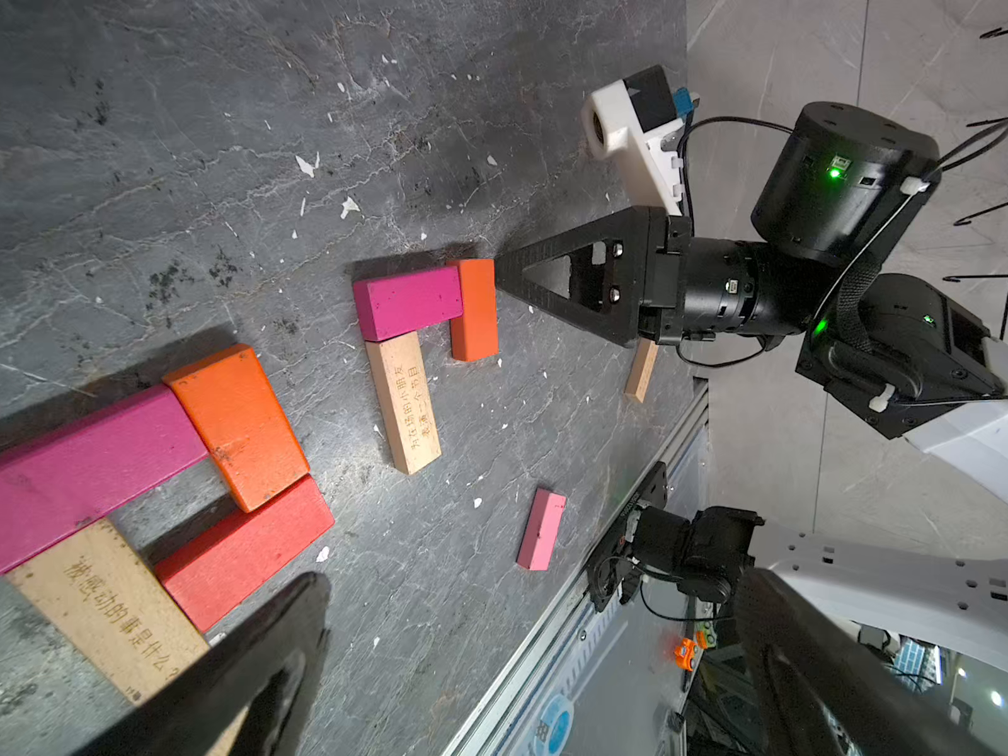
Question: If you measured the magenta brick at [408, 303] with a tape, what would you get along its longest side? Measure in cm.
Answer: 6.0 cm.

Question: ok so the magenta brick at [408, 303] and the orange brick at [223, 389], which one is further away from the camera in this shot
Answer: The magenta brick.

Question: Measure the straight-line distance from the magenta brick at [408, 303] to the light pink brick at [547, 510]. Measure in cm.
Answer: 20.8 cm.

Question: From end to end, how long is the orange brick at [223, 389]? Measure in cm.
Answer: 6.0 cm.

